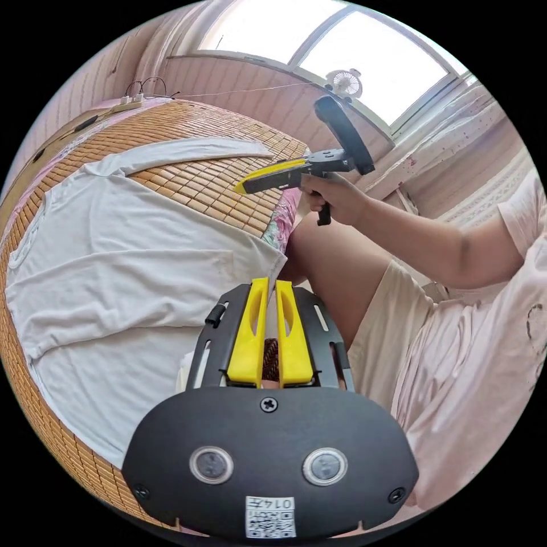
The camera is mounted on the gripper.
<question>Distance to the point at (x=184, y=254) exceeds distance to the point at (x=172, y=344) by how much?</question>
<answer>The point at (x=184, y=254) is farther by 49mm.</answer>
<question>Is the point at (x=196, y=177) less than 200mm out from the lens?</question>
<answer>no</answer>
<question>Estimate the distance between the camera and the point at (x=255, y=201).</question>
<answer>Approximately 336mm.</answer>
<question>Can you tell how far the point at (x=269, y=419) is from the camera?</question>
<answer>The depth is 41mm.</answer>
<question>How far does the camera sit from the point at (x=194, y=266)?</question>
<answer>The point at (x=194, y=266) sits about 223mm away.</answer>
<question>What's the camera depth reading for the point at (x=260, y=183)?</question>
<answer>Looks like 214mm.</answer>
